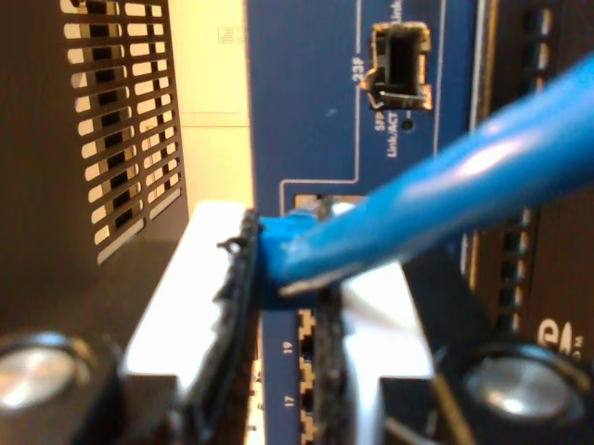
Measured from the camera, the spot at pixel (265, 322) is 0.129 metres away.
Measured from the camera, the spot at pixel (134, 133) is 0.415 metres away.
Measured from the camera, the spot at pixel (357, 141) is 0.112 metres away.
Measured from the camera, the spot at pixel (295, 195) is 0.118 metres away.
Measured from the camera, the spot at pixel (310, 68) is 0.109 metres away.
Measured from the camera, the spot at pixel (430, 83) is 0.107 metres away.
